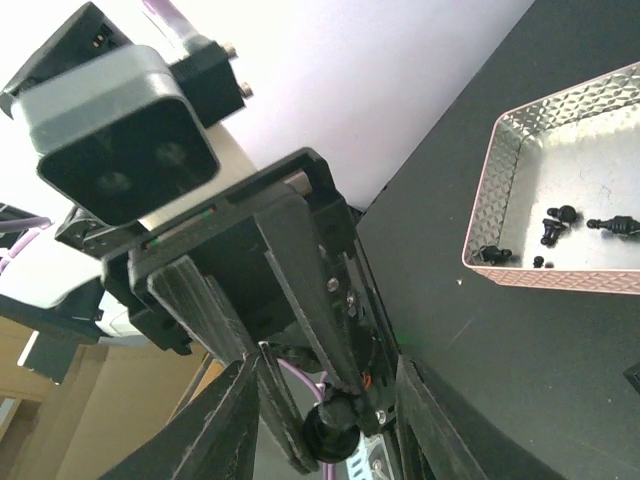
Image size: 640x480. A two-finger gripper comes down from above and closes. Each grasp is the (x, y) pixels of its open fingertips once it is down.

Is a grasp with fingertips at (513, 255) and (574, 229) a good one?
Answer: No

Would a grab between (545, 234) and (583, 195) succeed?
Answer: No

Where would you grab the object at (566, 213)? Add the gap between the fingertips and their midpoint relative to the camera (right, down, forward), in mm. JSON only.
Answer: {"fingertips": [[540, 266], [563, 191]], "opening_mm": 75, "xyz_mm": [216, -12, 356]}

